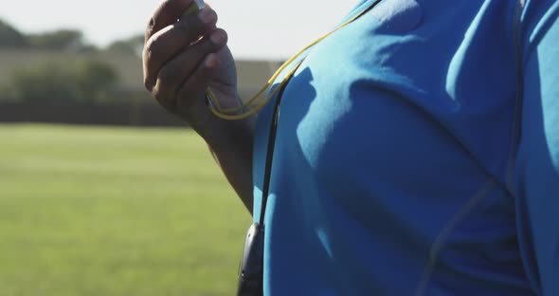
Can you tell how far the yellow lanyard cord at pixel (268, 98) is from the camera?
1737 mm
